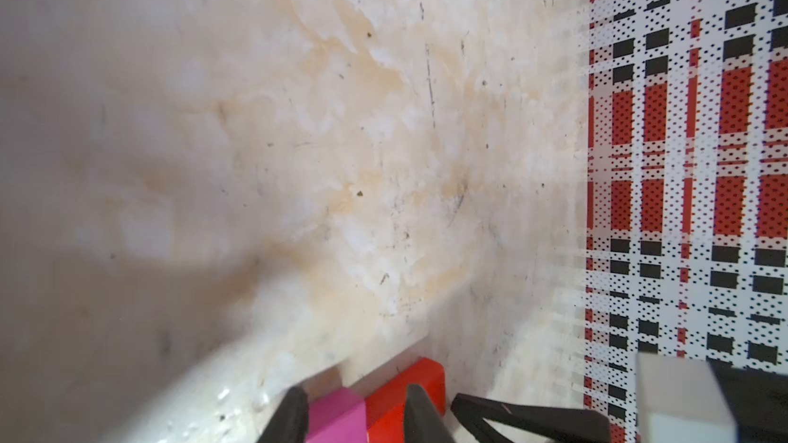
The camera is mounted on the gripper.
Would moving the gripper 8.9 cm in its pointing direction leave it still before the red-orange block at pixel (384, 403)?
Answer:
No
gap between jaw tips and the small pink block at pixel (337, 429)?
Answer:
~3.9 cm
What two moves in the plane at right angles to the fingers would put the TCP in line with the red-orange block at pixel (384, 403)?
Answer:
1.6 cm right / 5.2 cm down
